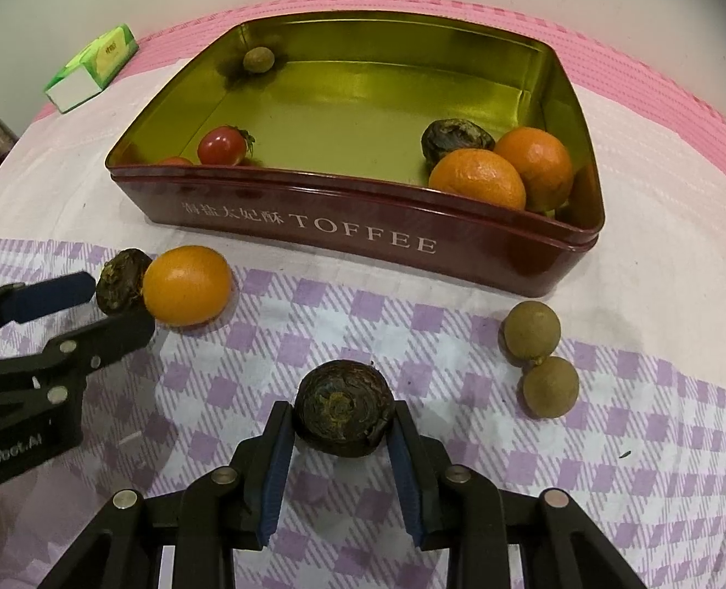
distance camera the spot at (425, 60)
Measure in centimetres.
roughly 20.9 centimetres
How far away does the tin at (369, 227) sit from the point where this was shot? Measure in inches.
roughly 5.1 inches
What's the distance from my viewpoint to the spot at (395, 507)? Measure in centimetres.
roughly 11.0 centimetres
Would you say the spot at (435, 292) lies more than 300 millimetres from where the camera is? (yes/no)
no
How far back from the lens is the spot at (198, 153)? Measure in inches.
roughly 6.6 inches
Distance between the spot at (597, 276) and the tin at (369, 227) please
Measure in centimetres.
roughly 11.8 centimetres
